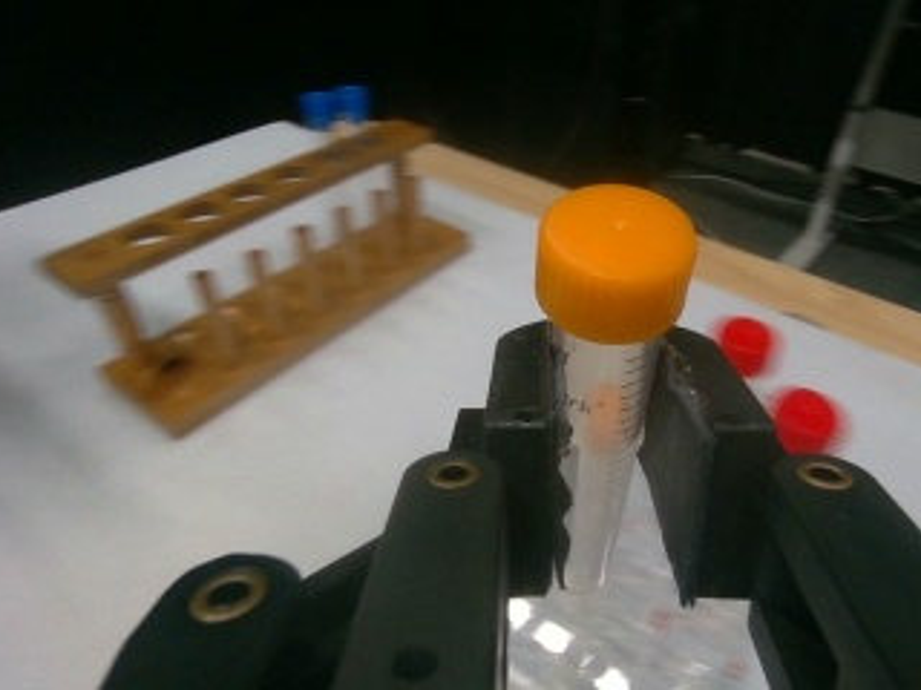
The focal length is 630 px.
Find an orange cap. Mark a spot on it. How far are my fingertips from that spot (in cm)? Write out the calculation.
Where the fingertips would meet: at (589, 381), depth ~ 11.2 cm
Orange cap: at (620, 240), depth ~ 6.5 cm
Ahead = object depth - fingertip depth = 6.5 - 11.2 = -4.7 cm
Right of the fingertips ~ -0.1 cm
Down from the fingertips ~ -1.7 cm
Distance = sqrt(ahead**2 + right**2 + down**2) = sqrt((-4.7)**2 + (-0.1)**2 + (-1.7)**2) = 5.0 cm
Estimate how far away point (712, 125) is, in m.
2.156
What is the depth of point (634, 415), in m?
0.084
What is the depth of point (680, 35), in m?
1.604
